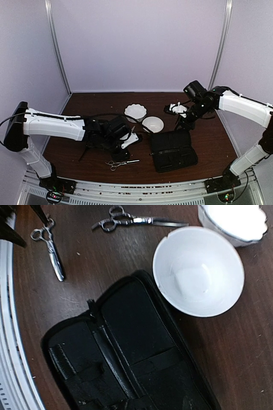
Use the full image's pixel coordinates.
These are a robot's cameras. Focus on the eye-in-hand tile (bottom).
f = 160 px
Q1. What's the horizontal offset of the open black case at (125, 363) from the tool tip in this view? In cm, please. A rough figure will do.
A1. 4 cm to the left.

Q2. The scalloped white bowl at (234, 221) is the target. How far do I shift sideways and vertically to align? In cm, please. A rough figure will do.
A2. 13 cm to the right / 15 cm up.

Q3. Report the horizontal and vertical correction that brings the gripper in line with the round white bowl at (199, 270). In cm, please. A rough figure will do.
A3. 6 cm to the right / 6 cm up.

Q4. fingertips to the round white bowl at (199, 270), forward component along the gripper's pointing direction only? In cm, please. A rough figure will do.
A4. 18 cm.

